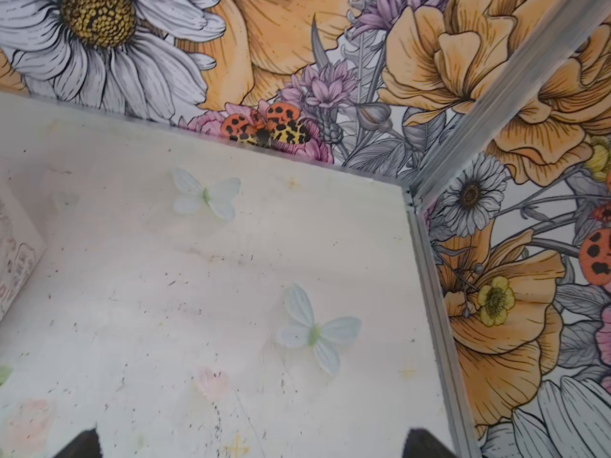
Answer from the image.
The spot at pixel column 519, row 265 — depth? 0.472 m
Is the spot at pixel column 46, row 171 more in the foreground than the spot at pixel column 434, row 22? Yes
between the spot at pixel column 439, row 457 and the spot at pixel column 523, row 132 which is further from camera The spot at pixel column 523, row 132
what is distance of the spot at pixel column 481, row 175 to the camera 0.575 m
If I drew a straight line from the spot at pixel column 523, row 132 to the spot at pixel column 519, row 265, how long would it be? 0.175 m
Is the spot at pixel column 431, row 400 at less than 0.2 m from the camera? No
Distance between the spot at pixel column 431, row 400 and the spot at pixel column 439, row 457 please 0.375 m
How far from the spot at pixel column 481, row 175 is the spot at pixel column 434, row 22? 0.226 m
